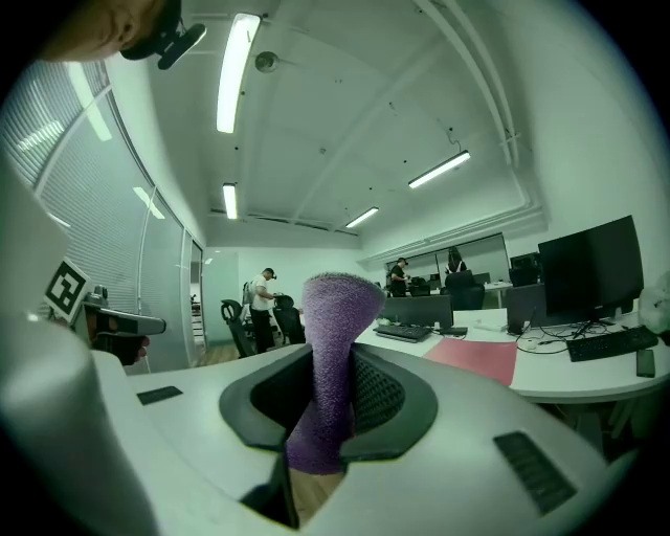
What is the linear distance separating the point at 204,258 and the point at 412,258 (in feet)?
18.861

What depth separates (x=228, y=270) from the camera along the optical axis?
3.569 m

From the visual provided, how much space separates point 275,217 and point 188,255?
259.0 centimetres

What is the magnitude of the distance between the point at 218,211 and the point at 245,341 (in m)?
4.199

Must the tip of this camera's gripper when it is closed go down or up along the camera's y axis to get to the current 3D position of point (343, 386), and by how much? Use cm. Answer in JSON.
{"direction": "down", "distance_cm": 2.3}

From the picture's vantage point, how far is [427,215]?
3.682 m

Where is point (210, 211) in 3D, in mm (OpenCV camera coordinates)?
(-3308, -1437, 3527)

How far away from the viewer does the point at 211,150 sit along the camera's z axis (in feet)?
6.741

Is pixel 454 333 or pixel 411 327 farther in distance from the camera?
pixel 411 327

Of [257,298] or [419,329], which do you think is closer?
[419,329]

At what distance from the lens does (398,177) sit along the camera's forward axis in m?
3.160

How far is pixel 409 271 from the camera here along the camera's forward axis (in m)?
4.650

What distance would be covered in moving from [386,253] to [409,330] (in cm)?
388.8

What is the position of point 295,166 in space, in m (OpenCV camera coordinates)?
(-0.754, -1.948, 2.803)

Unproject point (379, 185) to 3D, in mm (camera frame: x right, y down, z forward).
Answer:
(1086, -1896, 3473)

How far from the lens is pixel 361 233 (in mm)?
6013

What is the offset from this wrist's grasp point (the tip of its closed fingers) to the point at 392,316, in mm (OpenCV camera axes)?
(564, 440, 1324)

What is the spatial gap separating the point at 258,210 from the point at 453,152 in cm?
494.8

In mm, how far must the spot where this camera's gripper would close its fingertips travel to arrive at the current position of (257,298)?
2813

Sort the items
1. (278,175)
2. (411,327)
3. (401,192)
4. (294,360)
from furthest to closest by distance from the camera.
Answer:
(401,192) > (278,175) > (411,327) > (294,360)

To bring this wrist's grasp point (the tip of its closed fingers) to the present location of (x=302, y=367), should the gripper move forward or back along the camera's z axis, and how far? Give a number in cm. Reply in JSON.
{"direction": "back", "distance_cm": 2.4}

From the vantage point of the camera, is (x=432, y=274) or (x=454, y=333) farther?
(x=432, y=274)

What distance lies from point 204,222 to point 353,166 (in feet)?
12.162

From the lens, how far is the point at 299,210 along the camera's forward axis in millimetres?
4188

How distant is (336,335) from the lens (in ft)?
0.301

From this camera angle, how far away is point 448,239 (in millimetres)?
3433

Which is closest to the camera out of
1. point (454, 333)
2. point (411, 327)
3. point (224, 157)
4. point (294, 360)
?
point (294, 360)
